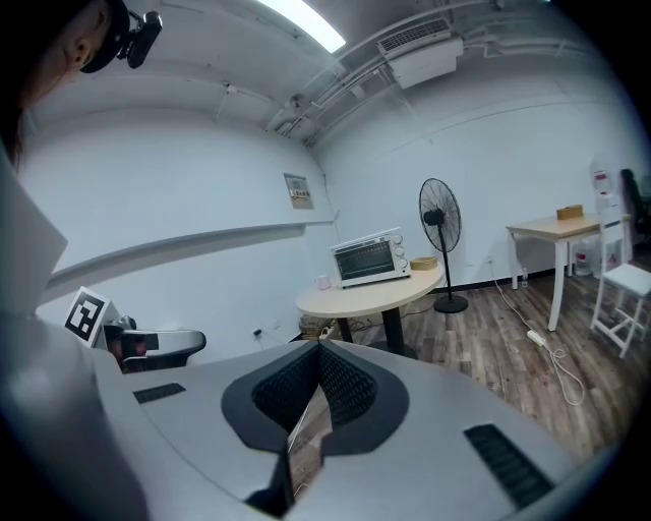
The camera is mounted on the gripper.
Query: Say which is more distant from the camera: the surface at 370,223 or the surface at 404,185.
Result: From the camera's viewpoint, the farther of the surface at 370,223 and the surface at 404,185 is the surface at 370,223.
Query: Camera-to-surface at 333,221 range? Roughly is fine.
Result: The surface at 333,221 appears at a camera distance of 2.5 metres.
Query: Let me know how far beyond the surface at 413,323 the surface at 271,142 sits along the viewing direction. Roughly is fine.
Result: Depth-wise, the surface at 271,142 exceeds the surface at 413,323 by 0.3 metres.
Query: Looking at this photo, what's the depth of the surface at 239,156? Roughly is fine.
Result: The surface at 239,156 appears at a camera distance of 1.4 metres.
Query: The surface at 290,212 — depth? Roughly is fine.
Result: The z-distance from the camera to the surface at 290,212 is 1.8 metres.
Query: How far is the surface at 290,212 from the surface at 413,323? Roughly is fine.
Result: The actual distance between the surface at 290,212 and the surface at 413,323 is close to 1.9 metres.
